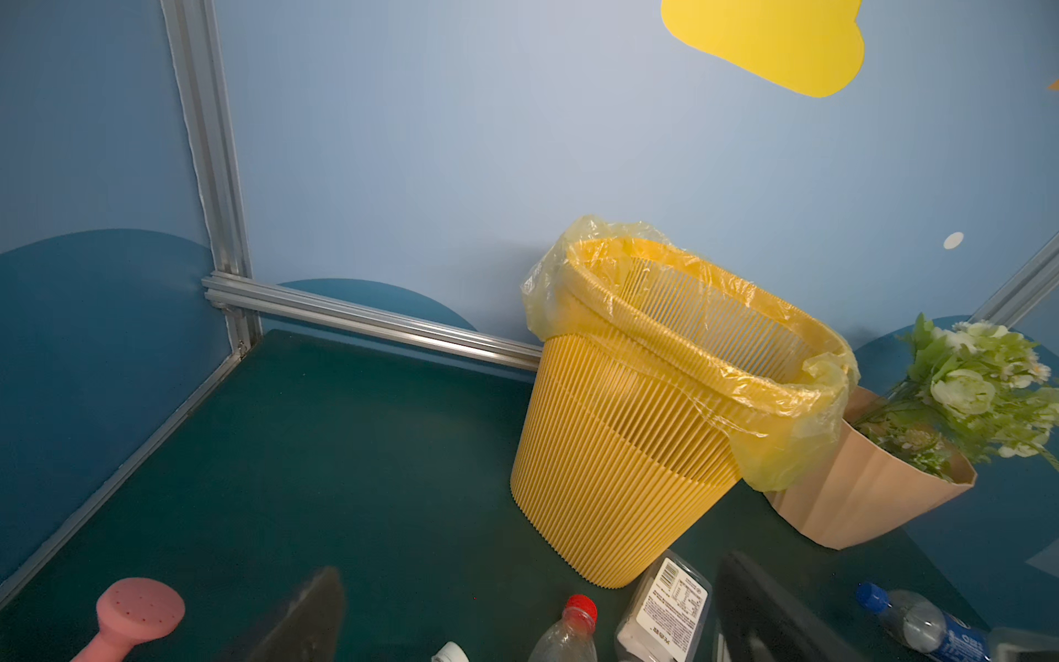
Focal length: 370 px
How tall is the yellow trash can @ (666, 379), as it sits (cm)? ~30.2 cm
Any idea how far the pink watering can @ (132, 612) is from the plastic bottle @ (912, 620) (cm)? ~74.9 cm
